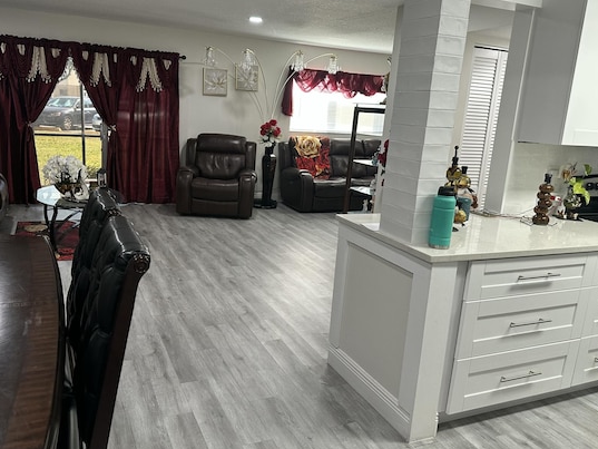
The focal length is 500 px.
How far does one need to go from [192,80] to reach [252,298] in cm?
403

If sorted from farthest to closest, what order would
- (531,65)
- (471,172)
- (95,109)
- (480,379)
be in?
(95,109) → (471,172) → (531,65) → (480,379)

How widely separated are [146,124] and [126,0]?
6.53 feet

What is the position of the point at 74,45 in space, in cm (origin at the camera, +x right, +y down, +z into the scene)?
(-268, -214, 576)

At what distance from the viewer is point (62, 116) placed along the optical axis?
624cm

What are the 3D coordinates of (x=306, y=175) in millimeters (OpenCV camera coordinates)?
(103, -667, 6745)

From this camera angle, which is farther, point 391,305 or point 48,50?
point 48,50

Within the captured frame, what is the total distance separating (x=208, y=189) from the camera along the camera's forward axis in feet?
19.8

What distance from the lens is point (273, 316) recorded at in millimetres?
3355

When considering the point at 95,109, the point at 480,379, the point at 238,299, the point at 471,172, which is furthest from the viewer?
the point at 95,109

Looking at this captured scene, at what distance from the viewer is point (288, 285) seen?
3.97 metres

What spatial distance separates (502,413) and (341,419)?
0.81 meters

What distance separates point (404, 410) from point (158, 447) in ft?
3.46

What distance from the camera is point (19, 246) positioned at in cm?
200

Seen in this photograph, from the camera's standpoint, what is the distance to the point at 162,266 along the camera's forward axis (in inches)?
164

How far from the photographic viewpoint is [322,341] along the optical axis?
3.06 meters

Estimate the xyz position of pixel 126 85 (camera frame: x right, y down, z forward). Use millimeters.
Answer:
(-2190, -1766, 6165)

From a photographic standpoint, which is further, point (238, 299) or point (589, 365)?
point (238, 299)

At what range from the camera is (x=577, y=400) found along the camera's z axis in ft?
8.67

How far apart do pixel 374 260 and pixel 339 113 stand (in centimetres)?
573

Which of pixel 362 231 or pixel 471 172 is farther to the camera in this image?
pixel 471 172

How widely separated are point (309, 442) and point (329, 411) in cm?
26

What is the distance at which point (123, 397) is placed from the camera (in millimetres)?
2331
